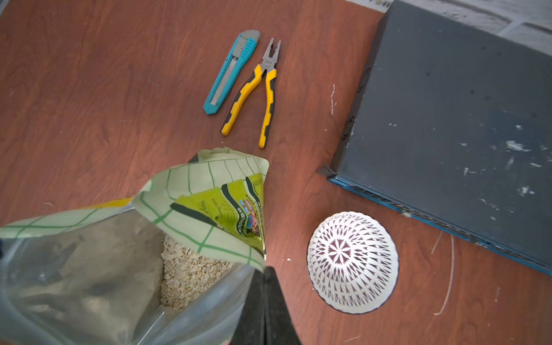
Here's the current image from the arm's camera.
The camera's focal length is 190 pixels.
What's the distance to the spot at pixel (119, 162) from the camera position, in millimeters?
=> Roughly 319 millimeters from the viewpoint.
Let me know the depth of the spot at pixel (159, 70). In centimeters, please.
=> The camera is 34.5 centimeters from the spot at pixel (159, 70).
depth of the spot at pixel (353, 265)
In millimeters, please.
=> Maybe 278 millimeters.
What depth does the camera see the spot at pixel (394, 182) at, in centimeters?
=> It's about 26.8 centimeters away.
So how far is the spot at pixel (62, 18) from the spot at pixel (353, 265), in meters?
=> I get 0.649 meters.
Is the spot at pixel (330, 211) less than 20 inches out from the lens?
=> Yes
